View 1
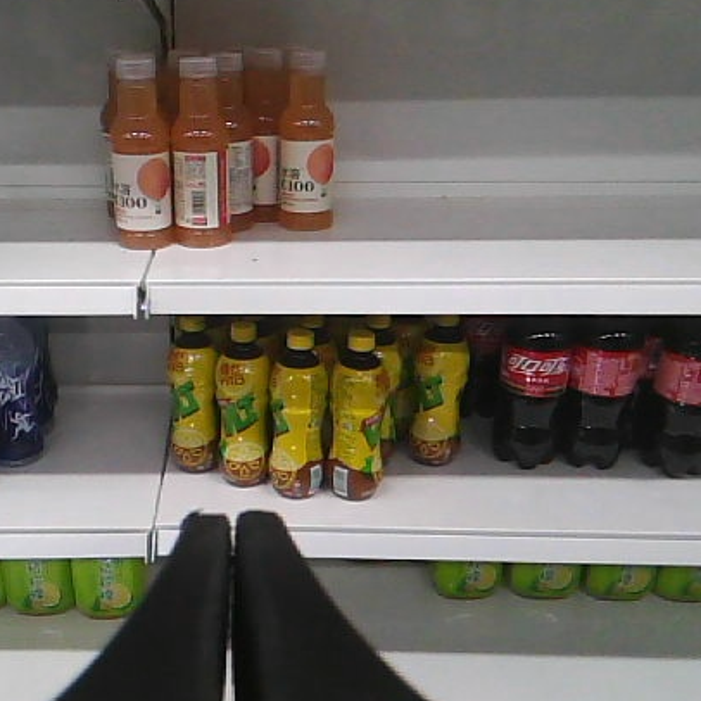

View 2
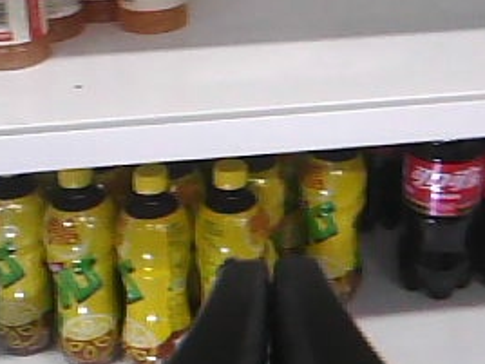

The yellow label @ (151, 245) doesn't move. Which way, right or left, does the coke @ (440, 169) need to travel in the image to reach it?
left
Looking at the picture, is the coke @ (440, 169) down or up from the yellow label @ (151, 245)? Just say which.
up
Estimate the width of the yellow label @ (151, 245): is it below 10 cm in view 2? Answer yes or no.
yes
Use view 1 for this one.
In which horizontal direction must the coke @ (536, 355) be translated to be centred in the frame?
left
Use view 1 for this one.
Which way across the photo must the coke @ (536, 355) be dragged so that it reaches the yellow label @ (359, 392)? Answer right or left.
left
